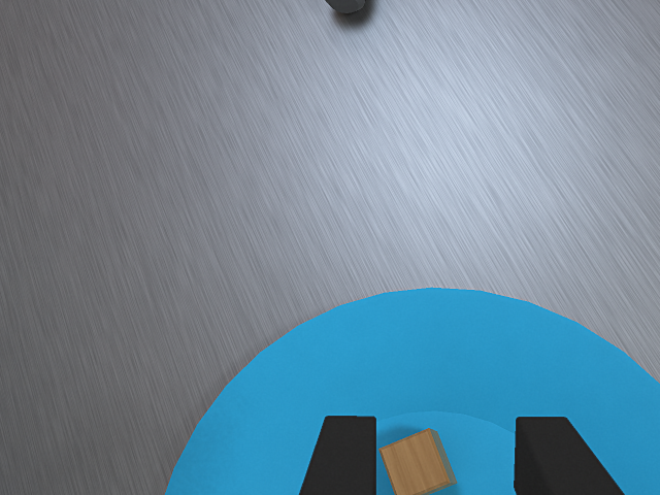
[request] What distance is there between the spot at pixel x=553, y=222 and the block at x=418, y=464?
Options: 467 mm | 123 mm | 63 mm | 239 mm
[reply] 123 mm
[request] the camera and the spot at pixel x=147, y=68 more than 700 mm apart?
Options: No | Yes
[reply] No
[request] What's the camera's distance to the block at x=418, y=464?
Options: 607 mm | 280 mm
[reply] 280 mm
